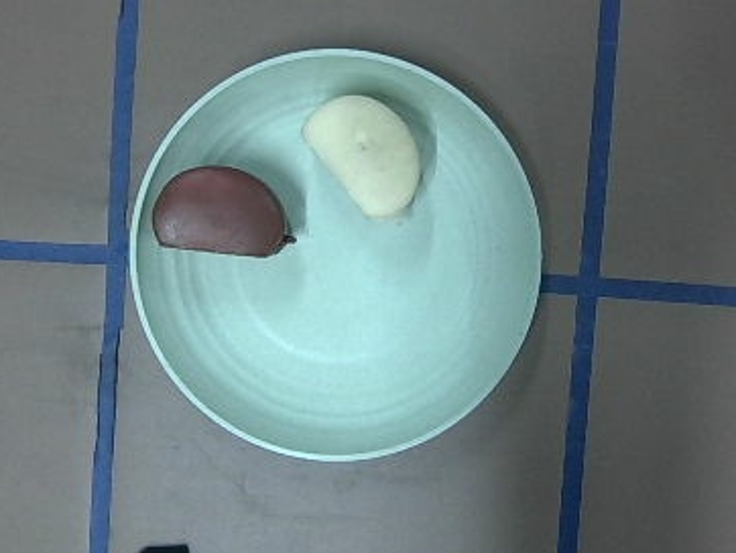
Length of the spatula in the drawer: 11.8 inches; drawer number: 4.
1. Say the depth of the brown bun at 222,212. Measure in cm. A rough figure will do.
45 cm
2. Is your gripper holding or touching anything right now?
No, nothing can be seen held or touched by the gripper.
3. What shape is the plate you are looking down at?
Round
4. the depth at the cream bun at 364,155 in cm? A rough figure will do.
44 cm
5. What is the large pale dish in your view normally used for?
Serving or holding food
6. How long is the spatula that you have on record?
The spatula is 11.8 inches long.
7. What's the camera's distance to the green plate at 356,366 in cm? A rough figure will do.
48 cm
